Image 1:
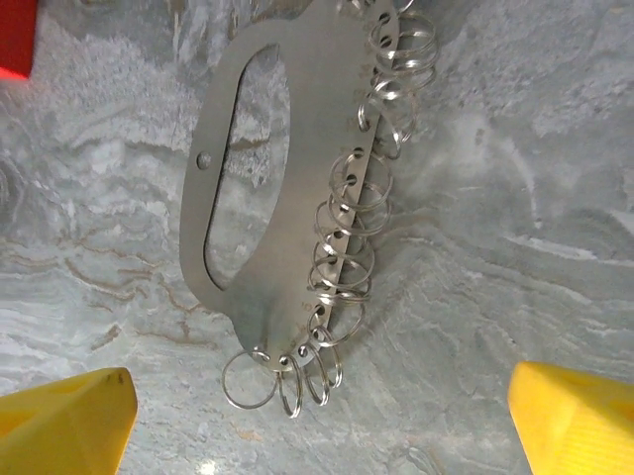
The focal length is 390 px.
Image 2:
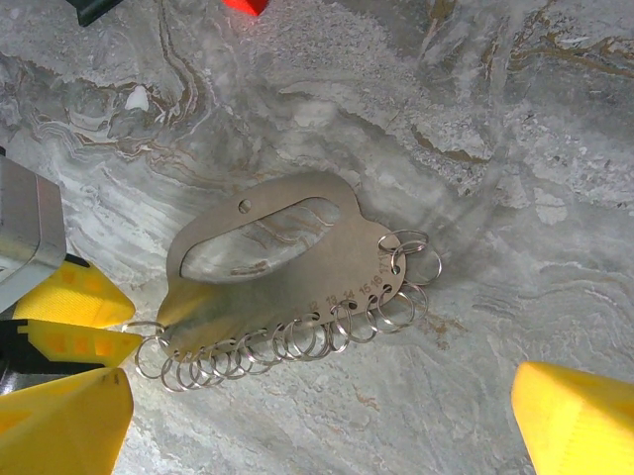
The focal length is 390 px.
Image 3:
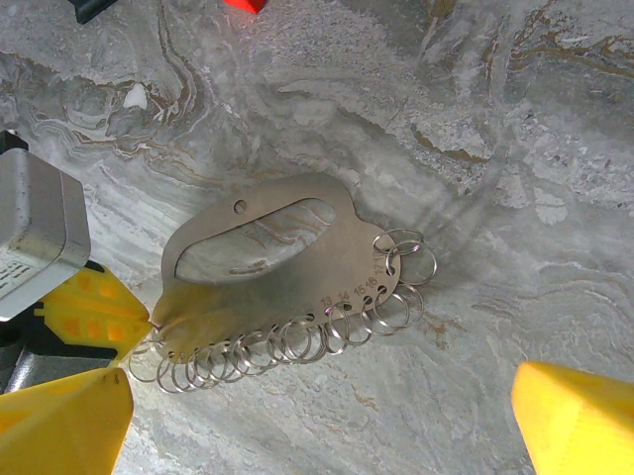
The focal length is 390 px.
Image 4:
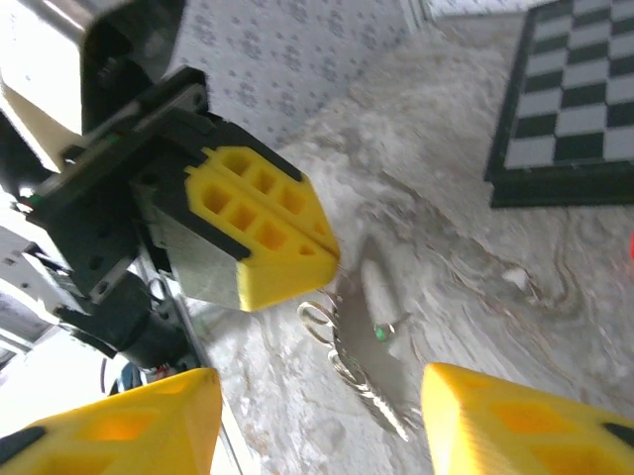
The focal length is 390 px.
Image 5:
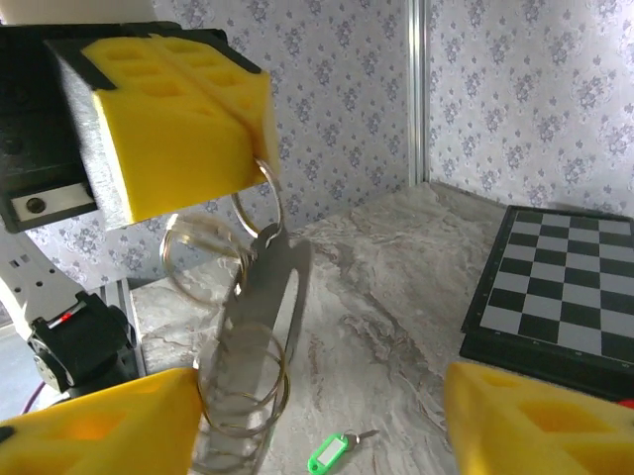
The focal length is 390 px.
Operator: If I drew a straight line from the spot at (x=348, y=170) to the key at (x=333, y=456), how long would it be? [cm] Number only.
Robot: 65.0
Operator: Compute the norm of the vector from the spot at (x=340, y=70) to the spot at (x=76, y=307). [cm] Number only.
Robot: 65.3
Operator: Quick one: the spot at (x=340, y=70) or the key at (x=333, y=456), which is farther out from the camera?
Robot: spot at (x=340, y=70)
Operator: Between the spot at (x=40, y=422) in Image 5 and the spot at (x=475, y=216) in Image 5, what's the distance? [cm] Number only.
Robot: 79.9
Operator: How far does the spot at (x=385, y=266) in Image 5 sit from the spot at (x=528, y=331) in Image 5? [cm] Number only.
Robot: 26.2
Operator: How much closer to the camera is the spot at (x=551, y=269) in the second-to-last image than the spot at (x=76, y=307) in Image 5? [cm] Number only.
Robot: 7.5
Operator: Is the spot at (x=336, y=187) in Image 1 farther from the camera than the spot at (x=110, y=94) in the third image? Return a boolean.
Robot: false
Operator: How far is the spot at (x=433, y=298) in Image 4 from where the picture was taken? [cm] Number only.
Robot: 37.4
